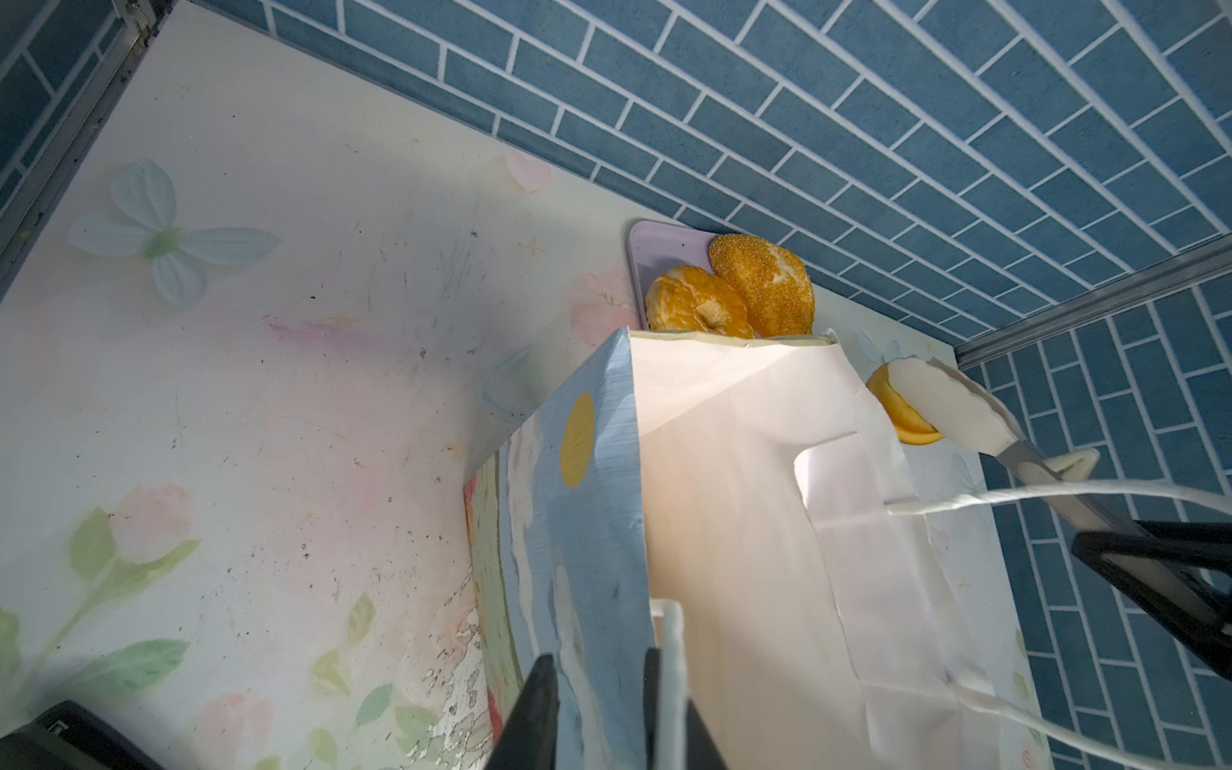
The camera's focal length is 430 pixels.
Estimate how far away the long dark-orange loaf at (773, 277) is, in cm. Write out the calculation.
True size ≈ 8.6 cm
Edges: (743, 299), (800, 259)
Size in the image = √((800 − 743)² + (299 − 259)²) = 70 px
Depth = focal length × true size / size in the image = 430 × 8.6 / 70 = 52.8 cm
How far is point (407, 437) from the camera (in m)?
0.342
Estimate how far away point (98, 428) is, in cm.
26.7
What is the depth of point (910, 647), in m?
0.173
